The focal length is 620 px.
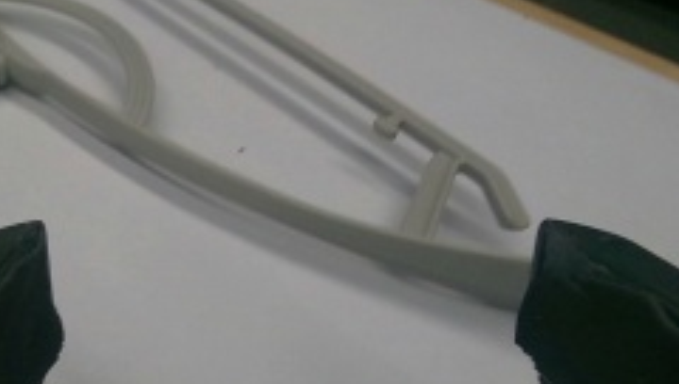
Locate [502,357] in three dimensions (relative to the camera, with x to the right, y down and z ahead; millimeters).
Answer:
(45, 47, 182)

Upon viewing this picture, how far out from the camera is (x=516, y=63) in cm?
34.9

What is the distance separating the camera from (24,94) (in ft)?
0.69

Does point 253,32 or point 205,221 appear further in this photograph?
point 253,32

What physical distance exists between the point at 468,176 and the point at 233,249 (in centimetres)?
9.9

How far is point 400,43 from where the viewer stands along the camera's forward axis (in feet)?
1.08

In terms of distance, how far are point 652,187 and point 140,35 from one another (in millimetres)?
229

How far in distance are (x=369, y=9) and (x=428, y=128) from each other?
0.438ft

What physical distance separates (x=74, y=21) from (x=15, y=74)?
55 millimetres

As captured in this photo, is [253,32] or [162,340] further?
[253,32]

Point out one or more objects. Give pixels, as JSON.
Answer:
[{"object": "hanger", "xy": [205, 114]}]

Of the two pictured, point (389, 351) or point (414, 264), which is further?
point (414, 264)

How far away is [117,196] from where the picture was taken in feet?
0.61

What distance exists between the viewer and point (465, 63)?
0.33 m

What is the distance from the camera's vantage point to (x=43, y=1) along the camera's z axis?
256mm

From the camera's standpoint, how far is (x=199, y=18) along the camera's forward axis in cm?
29.2

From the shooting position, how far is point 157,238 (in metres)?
0.18

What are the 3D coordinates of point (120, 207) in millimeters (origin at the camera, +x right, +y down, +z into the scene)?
(-68, 5, 182)
